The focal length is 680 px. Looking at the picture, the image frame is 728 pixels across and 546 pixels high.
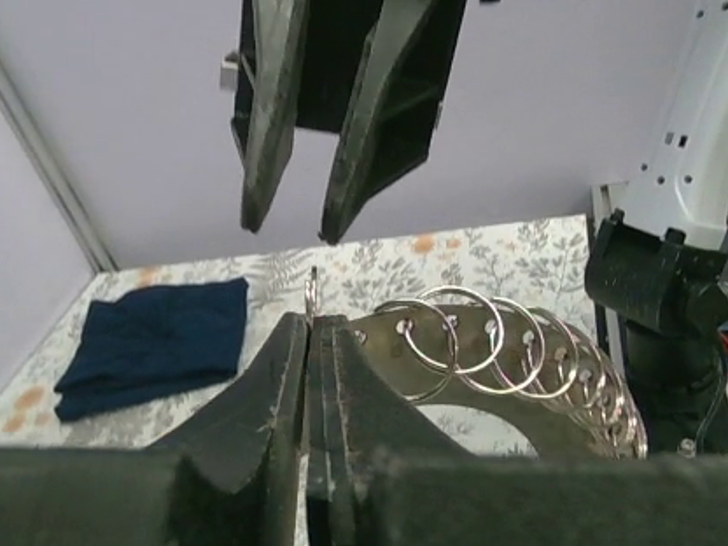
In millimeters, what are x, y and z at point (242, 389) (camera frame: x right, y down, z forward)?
(-18, 17, 99)

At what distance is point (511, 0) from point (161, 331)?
0.539 meters

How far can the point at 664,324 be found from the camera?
0.484 meters

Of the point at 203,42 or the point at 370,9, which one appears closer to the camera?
the point at 370,9

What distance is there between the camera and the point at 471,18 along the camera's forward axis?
74.8 centimetres

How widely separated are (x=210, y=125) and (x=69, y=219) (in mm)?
295

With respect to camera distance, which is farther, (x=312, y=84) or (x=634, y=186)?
(x=634, y=186)

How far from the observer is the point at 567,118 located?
2.626 ft

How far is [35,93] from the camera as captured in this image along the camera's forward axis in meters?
0.906

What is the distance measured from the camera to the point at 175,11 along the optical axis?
80.2 cm

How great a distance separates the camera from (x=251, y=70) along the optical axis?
0.213 metres

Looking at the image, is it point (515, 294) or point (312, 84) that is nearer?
point (312, 84)

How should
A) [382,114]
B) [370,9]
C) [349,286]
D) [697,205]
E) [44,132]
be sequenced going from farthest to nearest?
1. [44,132]
2. [349,286]
3. [697,205]
4. [370,9]
5. [382,114]

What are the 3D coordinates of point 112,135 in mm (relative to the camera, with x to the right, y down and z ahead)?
(-352, -192, 923)

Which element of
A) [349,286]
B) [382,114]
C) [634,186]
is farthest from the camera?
[349,286]

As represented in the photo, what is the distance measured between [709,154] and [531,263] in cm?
30.8

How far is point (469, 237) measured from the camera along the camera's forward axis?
2.710 ft

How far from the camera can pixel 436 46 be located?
0.210m

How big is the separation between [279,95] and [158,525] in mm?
151

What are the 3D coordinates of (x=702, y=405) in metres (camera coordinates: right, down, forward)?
(0.257, 0.100, 0.534)

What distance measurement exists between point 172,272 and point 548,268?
522mm

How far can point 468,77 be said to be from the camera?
790mm

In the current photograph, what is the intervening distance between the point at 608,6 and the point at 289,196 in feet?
1.466
